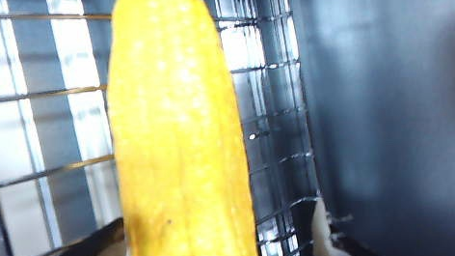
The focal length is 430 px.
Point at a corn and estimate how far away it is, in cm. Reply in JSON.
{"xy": [182, 186], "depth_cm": 12.7}
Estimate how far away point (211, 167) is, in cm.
12.8
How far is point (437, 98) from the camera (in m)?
0.246
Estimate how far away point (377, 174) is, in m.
0.272
